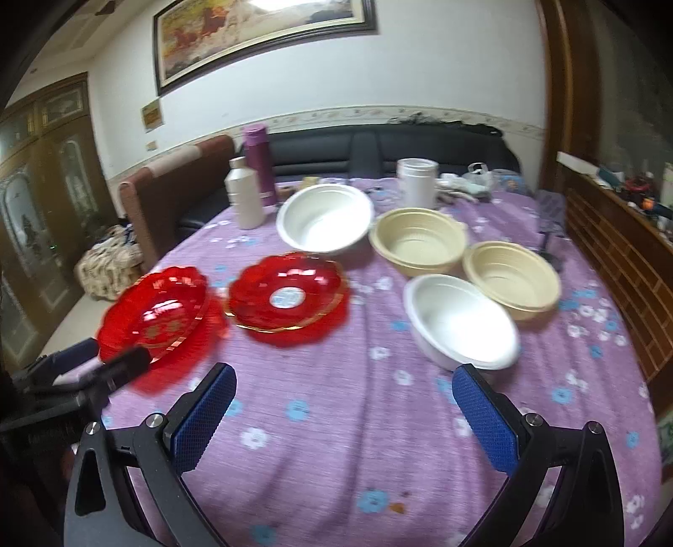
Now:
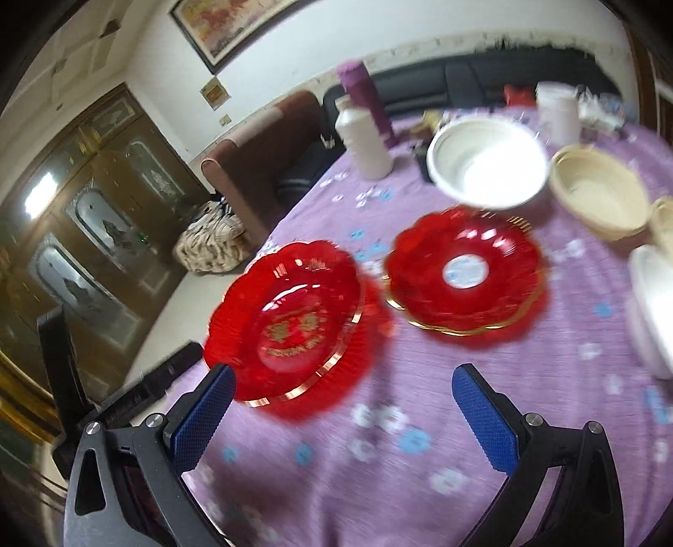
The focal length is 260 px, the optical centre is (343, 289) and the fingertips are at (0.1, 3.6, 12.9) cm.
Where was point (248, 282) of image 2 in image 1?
[135, 291]
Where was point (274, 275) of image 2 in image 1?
[153, 287]
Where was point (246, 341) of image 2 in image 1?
[128, 337]
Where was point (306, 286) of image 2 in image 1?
[176, 301]
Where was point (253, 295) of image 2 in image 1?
[137, 301]
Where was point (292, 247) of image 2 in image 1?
[170, 270]
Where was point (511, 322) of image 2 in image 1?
[301, 327]
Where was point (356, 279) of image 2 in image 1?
[205, 295]
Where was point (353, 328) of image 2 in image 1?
[193, 326]
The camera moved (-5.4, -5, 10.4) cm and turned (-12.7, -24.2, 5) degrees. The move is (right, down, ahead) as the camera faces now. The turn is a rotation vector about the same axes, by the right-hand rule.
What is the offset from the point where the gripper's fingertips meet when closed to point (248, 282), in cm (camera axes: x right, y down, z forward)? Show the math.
In image 1: (135, 291)
Lens distortion: too large to triangulate
Depth by eye ≈ 33.2 cm
Right of the camera ≈ -12.7 cm
Down from the camera ≈ -1.0 cm
From the fingertips = (right, down, depth) - fingertips = (-12.7, -1.0, 33.2) - (0.1, 3.6, 12.9) = (-12.8, -4.6, 20.3) cm
Is that point where the fingertips would close? no
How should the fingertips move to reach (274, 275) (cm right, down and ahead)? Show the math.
In image 1: (153, 287)
Lens distortion: too large to triangulate
Depth by eye ≈ 33.4 cm
Right of the camera ≈ -9.1 cm
Down from the camera ≈ -1.9 cm
From the fingertips = (right, down, depth) - fingertips = (-9.1, -1.9, 33.4) - (0.1, 3.6, 12.9) = (-9.2, -5.5, 20.5) cm
Is that point where the fingertips would close? no
